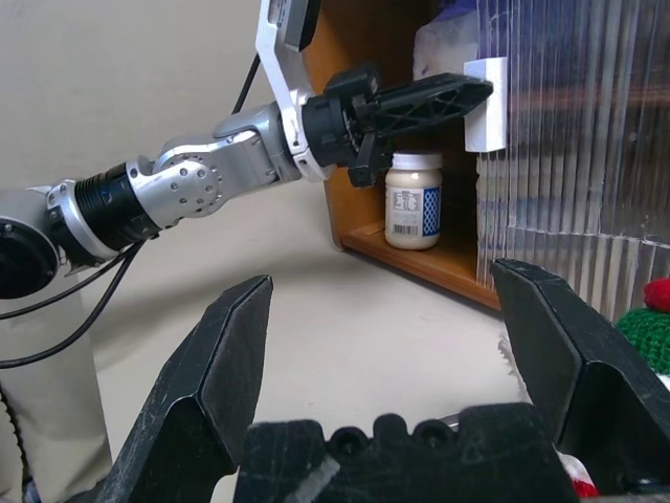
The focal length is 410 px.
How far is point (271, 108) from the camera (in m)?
0.281
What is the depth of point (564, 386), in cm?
7.1
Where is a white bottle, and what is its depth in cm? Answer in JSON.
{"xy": [415, 177], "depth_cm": 37.7}
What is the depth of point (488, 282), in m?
0.309
